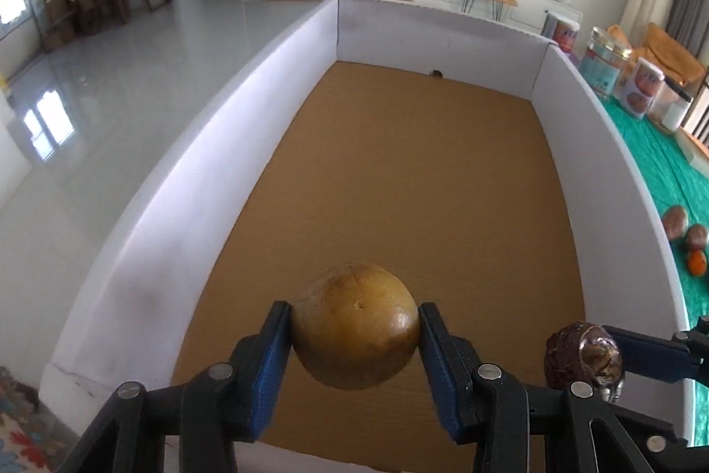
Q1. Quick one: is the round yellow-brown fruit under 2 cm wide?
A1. no

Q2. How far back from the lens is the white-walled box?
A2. about 27.3 cm

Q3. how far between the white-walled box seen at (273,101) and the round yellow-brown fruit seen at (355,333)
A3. about 24.0 cm

